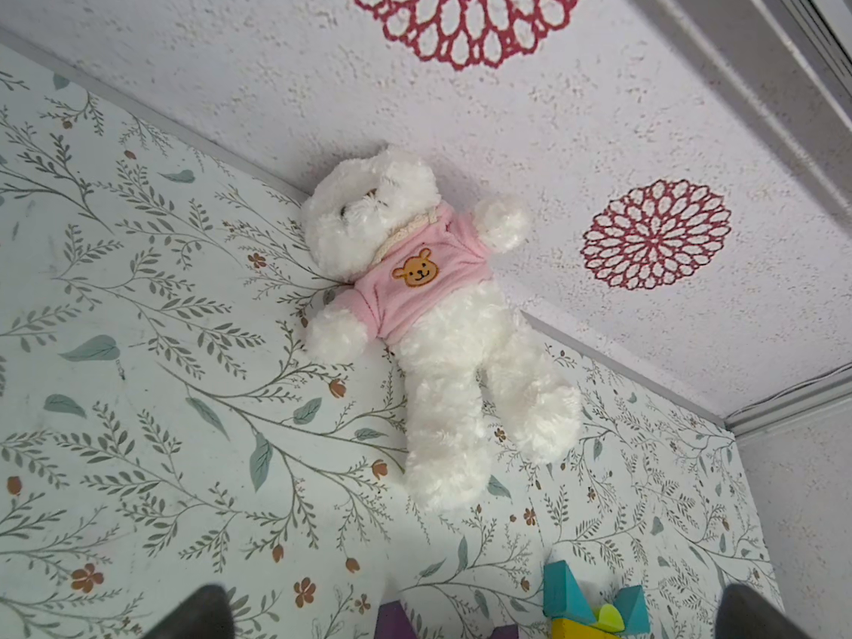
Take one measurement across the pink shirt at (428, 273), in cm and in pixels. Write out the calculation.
True size ≈ 12.4 cm
Opposite edges: (367, 329), (475, 232)
Size in pixels = sqrt((475 - 367)^2 + (329 - 232)^2) = 145 px
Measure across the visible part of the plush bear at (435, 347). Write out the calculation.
True size ≈ 29.1 cm
Opposite edges: (383, 152), (476, 496)
Size in pixels = sqrt((476 - 383)^2 + (496 - 152)^2) = 356 px
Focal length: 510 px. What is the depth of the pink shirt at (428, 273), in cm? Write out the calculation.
Distance from the camera = focal length * true size / size in pixels = 510 * 12.4 / 145 = 43.6 cm
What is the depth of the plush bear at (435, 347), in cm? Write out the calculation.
Distance from the camera = focal length * true size / size in pixels = 510 * 29.1 / 356 = 41.7 cm
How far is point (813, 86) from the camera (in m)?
0.455
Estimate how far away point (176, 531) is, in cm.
31.9
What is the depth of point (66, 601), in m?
0.274
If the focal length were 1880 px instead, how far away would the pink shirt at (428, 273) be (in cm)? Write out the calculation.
Distance from the camera = focal length * true size / size in pixels = 1880 * 12.4 / 145 = 160.8 cm
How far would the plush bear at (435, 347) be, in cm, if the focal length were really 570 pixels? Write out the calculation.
Distance from the camera = focal length * true size / size in pixels = 570 * 29.1 / 356 = 46.6 cm
